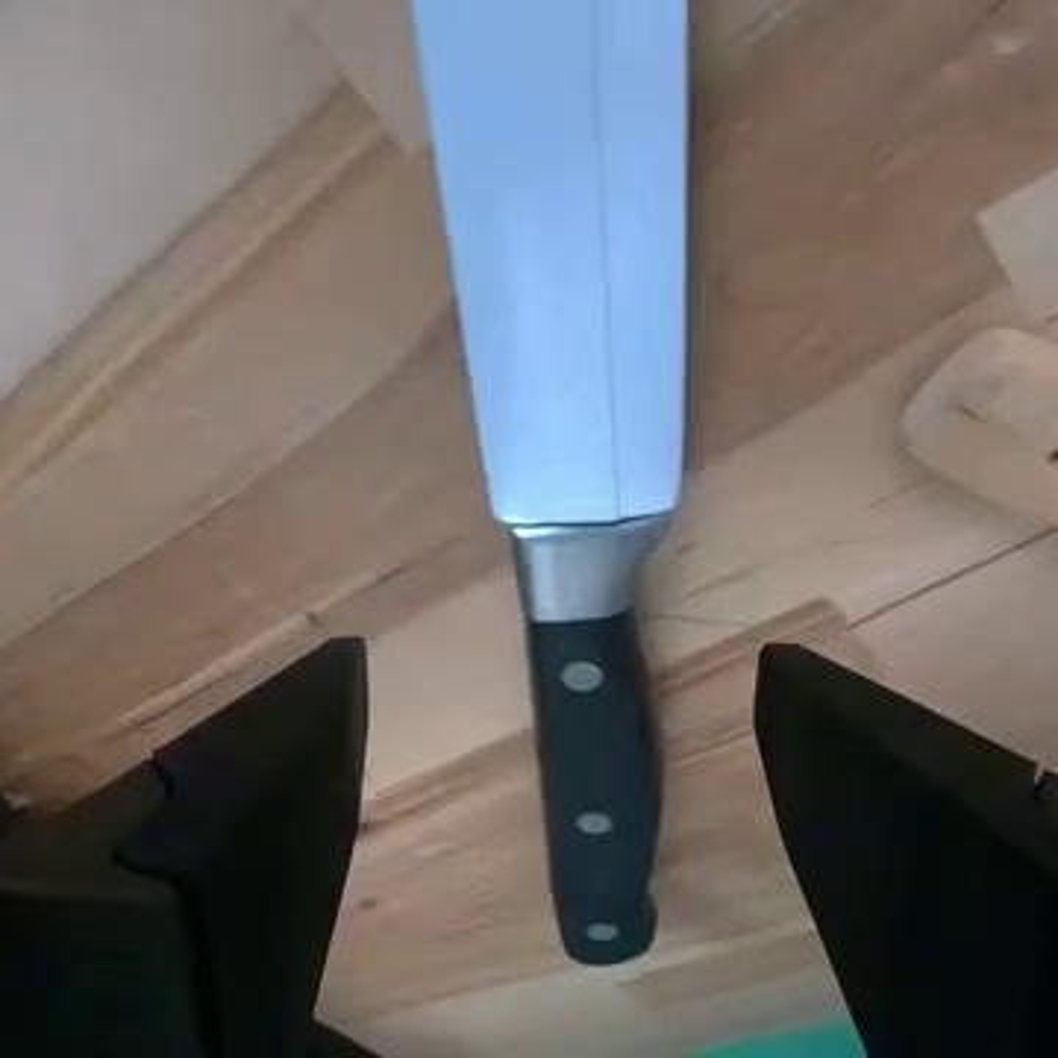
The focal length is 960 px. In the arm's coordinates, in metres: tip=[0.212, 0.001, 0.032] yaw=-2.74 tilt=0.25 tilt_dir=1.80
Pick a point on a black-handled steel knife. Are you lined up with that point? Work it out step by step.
Black-handled steel knife: at (565, 442)
Going straight down, the gripper lands at: (559, 577)
Error right in the image ≈ 0.000 m
Error up in the image ≈ 0.021 m
Image right, in the arm's axes = (cos(yaw), sin(yaw)) = (cos(-2.74), sin(-2.74)) = (-0.920, -0.391)
Image up, in the arm's axes = (-sin(yaw), cos(yaw)) = (0.391, -0.920)
Move = error right × image right + error up × image up = 0.000 × (-0.920, -0.391) + 0.021 × (0.391, -0.920) = (0.008, -0.019) m
Target = tip + move = (0.212, 0.001) + (0.008, -0.019) = (0.220, -0.018) m
Distance to move = √(0.008² + (-0.019)²) = 0.021 m
Lined up (within 0.02 m)? 0.021 ≥ 0.02, so no
